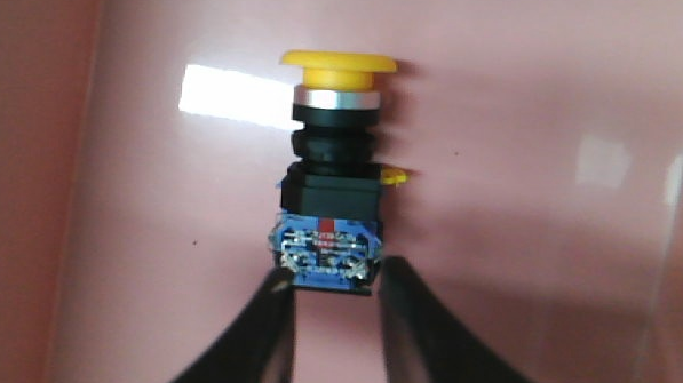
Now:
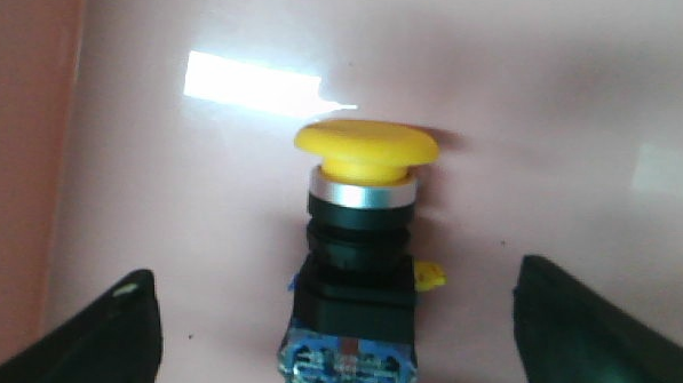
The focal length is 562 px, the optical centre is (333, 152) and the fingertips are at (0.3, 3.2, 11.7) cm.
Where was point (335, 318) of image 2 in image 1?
[315, 202]
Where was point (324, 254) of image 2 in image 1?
[305, 150]
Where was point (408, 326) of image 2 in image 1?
[375, 207]
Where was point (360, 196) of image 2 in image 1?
[334, 98]
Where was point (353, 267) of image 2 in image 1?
[328, 159]
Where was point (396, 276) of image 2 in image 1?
[364, 168]
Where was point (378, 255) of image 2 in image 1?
[348, 149]
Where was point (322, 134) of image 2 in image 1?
[300, 51]
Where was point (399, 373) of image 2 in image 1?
[368, 247]
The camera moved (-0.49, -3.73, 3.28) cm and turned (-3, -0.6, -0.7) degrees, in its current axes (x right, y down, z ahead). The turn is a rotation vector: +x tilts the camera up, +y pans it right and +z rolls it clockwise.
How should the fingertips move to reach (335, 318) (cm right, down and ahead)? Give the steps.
Match in image 1: (315, 202)
Lens distortion: small
Corrected for the turn = (315, 202) rotated by (3, 0.6, 0.7) degrees = (321, 172)
Shift in y = 172 - 318 = -146 px
Pixels from centre = 172 - 152 = 20 px
Depth = (focal length × move down - pixels from centre × move ahead) / shift = (562 × (-3.73) - 20 × 3.28) / (-146) = (-2096.26 - 65.6) / (-146) = -2161.86 / (-146) = 14.8 cm
Right of the camera = (x - centre x) × depth / focal length = (335 - 333) × 14.8 / 562 = 0.1 cm
Down from the camera = (y - centre y) × depth / focal length = (318 - 152) × 14.8 / 562 = 4.4 cm
From the fingertips = (right, down, depth) - fingertips = (0.1, 4.4, 14.8) - (0.3, 3.2, 11.7) = (-0.2, 1.2, 3.1) cm
If I closed now, would that point be between the fingertips? no
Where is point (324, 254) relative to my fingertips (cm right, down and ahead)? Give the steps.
Match in image 1: (305, 150)
Lens distortion: small
Corrected for the turn = (305, 150) rotated by (3, 0.6, 0.7) degrees = (311, 120)
Shift in y = 120 - 254 = -134 px
Pixels from centre = 120 - 152 = -32 px
Depth = (focal length × move down - pixels from centre × move ahead) / shift = (562 × (-3.73) - (-32) × 3.28) / (-134) = (-2096.26 - (-104.96)) / (-134) = -1991.3 / (-134) = 14.9 cm
Right of the camera = (x - centre x) × depth / focal length = (324 - 333) × 14.9 / 562 = -0.2 cm
Down from the camera = (y - centre y) × depth / focal length = (254 - 152) × 14.9 / 562 = 2.7 cm
From the fingertips = (right, down, depth) - fingertips = (-0.2, 2.7, 14.9) - (0.3, 3.2, 11.7) = (-0.5, -0.5, 3.2) cm
If I closed now, would that point be between the fingertips? no
